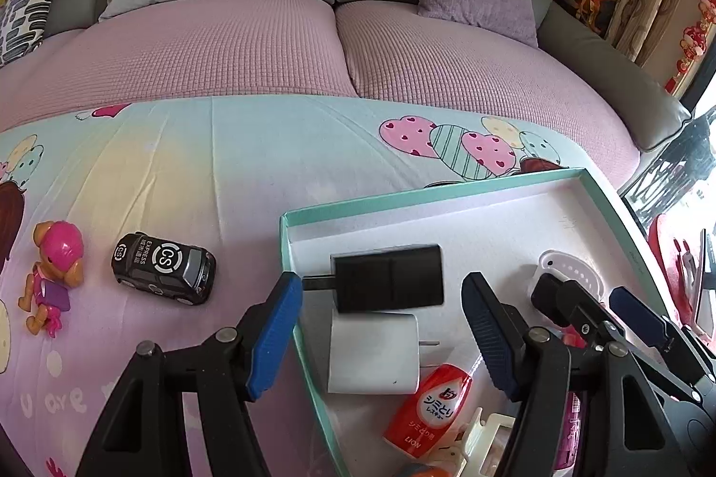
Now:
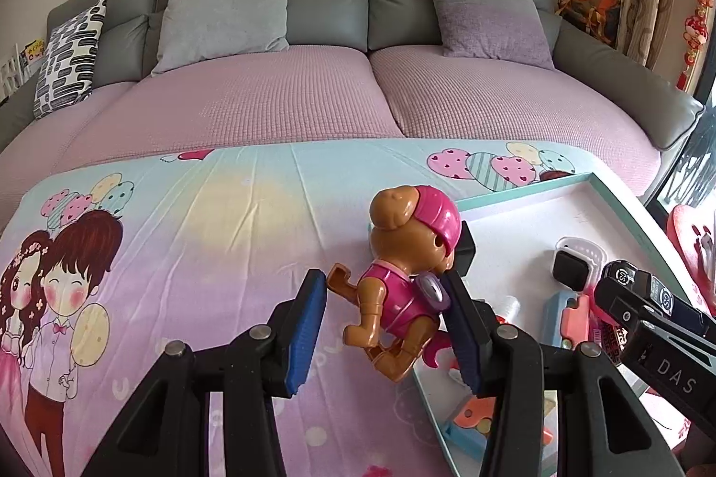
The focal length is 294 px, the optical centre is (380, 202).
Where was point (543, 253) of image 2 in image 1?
[520, 268]
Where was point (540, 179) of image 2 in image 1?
[522, 168]
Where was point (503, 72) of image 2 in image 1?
[482, 40]
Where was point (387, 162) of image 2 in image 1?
[327, 127]
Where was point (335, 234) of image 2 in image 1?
[239, 225]
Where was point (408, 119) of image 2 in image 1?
[366, 77]
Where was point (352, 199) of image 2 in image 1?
[268, 175]
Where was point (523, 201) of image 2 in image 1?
[501, 195]
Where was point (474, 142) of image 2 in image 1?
[442, 111]
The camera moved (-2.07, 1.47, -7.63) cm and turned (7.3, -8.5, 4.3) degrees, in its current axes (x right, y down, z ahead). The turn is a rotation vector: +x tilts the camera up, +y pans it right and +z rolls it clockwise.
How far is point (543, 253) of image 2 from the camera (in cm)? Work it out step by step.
Same point in image 1: (520, 268)
Lens distortion: too large to triangulate
Estimated depth ≈ 24.4 cm
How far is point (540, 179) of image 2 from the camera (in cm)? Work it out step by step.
Same point in image 1: (522, 168)
Lens distortion: too large to triangulate
Estimated depth ≈ 32.9 cm
